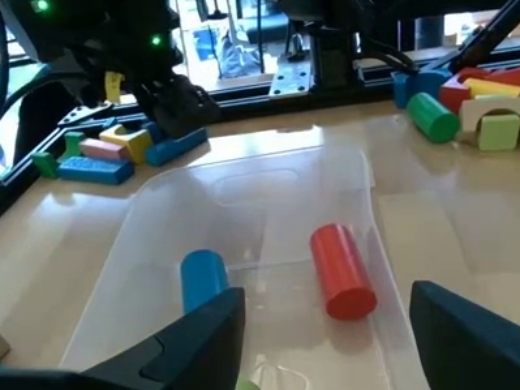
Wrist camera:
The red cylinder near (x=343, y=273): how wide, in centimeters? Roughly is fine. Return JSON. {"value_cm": 3}
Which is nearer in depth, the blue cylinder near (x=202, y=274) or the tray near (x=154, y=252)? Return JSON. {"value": "blue cylinder"}
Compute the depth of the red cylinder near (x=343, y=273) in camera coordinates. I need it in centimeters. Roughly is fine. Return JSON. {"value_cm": 24}
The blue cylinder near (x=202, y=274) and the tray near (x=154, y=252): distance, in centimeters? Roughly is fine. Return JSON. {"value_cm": 10}
